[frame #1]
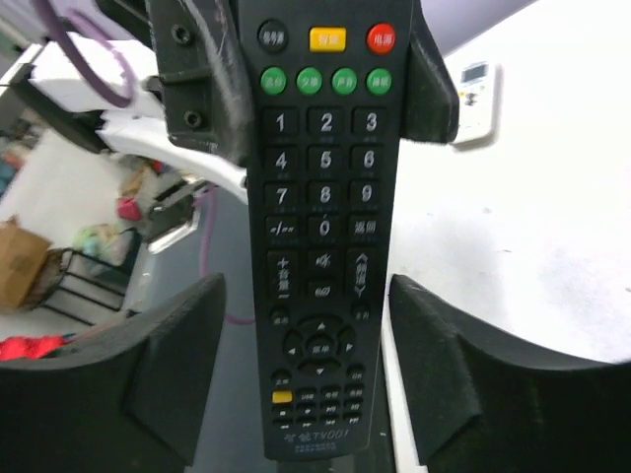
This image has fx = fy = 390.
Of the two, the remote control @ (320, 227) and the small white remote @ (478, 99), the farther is the small white remote.
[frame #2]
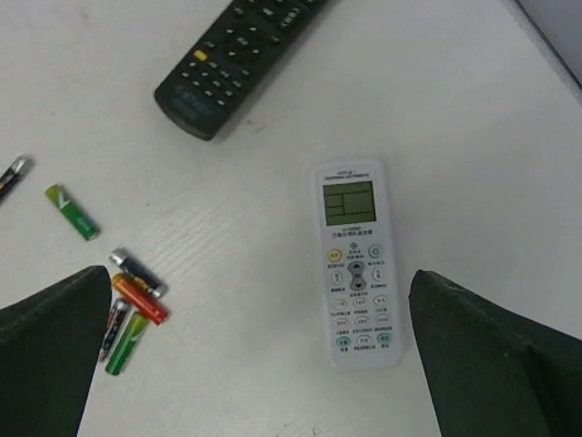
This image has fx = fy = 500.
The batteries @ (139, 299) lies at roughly 313 mm from the camera.
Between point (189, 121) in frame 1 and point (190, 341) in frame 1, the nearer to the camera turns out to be point (190, 341) in frame 1.
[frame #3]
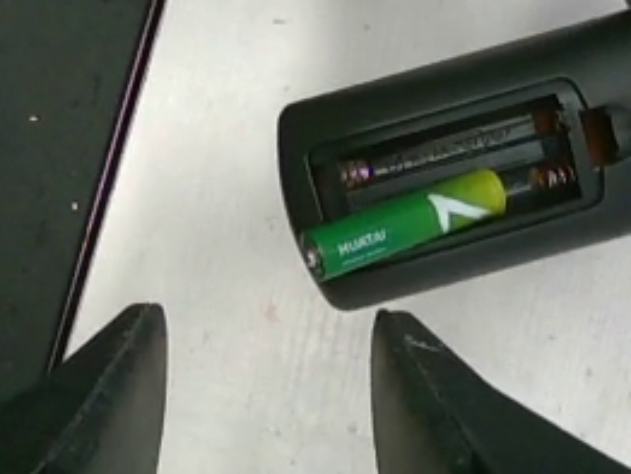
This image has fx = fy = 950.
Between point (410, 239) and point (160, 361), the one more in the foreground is point (160, 361).
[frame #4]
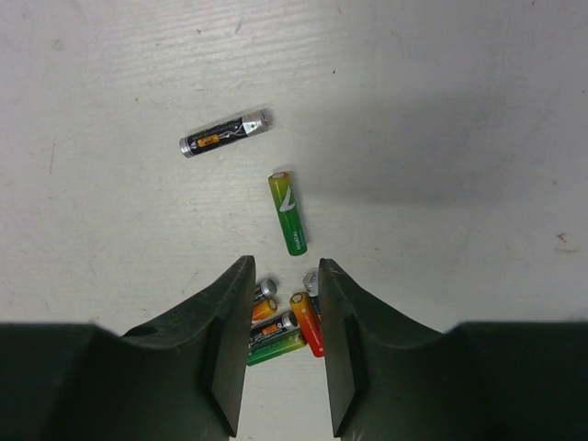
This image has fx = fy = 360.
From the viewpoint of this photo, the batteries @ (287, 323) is 209 mm away.
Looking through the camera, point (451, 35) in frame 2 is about 334 mm away.
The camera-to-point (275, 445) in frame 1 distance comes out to 161 mm.
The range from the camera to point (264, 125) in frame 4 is 160 mm.
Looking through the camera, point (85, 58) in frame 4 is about 163 mm away.
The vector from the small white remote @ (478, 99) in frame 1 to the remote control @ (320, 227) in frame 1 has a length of 410 mm.
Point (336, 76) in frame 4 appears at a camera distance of 153 mm.
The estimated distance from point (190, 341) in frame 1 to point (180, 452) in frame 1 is 28 mm.
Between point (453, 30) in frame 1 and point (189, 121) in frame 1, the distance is 590 mm.
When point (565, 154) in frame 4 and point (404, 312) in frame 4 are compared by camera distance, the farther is point (404, 312) in frame 4.
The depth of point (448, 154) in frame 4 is 162 mm.
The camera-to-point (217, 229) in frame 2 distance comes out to 325 mm.
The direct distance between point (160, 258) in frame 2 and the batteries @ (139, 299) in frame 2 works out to 29 mm.
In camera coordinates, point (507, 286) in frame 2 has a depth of 328 mm.
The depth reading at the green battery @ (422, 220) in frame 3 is 188 mm.
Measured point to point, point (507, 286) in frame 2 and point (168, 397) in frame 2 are 232 mm apart.
